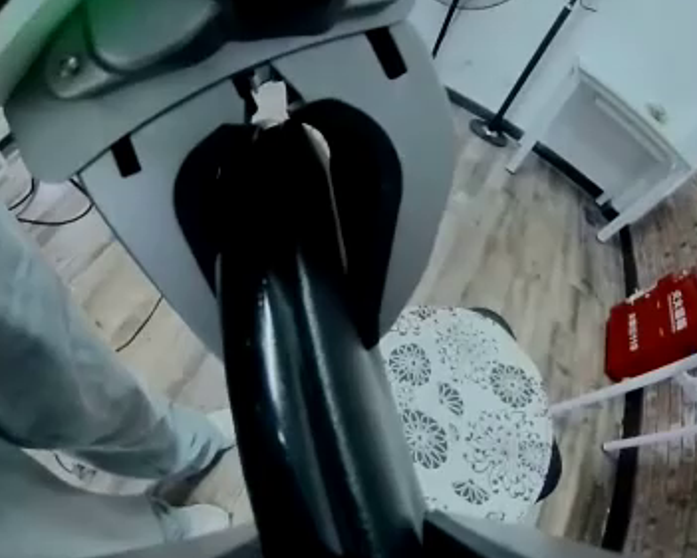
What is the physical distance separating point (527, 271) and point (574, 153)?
1.243 metres

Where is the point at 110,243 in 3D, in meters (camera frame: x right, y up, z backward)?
(-0.880, 0.180, -0.998)

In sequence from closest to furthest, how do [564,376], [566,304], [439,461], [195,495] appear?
[439,461] < [195,495] < [564,376] < [566,304]

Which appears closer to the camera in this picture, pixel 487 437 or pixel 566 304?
pixel 487 437

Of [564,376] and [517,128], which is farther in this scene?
[517,128]

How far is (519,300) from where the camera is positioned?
45.57 inches

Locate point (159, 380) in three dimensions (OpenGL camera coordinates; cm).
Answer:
(-56.8, -27.0, -78.0)

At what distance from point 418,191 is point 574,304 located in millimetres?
1548

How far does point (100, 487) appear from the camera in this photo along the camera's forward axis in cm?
54.5

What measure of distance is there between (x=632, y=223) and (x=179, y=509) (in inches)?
112.32

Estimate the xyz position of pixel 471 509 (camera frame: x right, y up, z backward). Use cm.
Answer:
(18.5, -33.3, -33.4)

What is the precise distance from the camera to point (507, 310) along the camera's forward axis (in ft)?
3.653

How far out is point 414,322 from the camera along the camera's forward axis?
50.1cm

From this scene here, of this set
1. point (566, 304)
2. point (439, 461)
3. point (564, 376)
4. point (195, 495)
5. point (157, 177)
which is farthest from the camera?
point (566, 304)

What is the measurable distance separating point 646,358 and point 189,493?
5.582ft

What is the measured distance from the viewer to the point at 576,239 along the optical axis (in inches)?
60.04

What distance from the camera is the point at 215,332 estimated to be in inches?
4.34

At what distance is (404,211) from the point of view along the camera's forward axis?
98 millimetres

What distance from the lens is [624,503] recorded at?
65.2 cm

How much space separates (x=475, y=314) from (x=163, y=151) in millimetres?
544

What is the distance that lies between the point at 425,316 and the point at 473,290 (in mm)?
714

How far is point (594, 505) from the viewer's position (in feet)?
2.293

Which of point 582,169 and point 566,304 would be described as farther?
point 582,169
